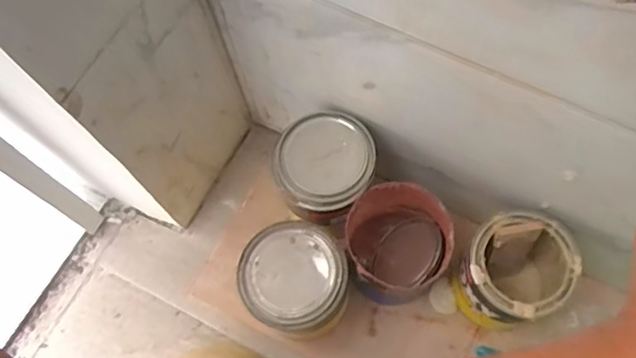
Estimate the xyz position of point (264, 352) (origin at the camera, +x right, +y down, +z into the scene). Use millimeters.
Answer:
(-63, 205, 659)

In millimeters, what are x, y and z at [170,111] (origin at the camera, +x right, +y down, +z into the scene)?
(-141, -65, 553)

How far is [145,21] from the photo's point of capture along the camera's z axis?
0.47 meters

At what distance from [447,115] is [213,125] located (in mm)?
280

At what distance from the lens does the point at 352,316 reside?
631 millimetres

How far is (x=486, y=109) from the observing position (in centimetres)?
46.4

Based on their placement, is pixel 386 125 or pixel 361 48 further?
pixel 386 125

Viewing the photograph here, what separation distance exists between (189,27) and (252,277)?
0.780ft

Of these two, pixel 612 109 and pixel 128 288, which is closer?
pixel 612 109

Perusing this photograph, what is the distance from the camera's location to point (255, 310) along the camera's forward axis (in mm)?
528

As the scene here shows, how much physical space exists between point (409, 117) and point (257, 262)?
0.663ft

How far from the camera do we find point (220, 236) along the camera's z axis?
27.16 inches

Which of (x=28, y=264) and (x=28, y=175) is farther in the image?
(x=28, y=264)

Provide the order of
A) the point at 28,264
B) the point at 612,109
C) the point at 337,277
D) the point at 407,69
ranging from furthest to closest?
the point at 28,264 > the point at 337,277 > the point at 407,69 > the point at 612,109

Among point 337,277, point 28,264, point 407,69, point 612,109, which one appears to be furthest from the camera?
point 28,264

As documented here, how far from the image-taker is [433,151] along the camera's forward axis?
0.56 metres

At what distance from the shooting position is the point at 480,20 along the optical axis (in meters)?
0.38

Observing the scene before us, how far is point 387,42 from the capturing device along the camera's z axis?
0.45 meters

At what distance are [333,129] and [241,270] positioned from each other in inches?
6.65

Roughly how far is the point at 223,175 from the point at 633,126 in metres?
0.48

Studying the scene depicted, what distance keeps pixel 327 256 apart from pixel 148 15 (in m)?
0.26

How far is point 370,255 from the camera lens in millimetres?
641

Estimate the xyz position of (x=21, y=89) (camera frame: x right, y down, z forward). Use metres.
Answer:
(-0.265, -0.080, 0.522)
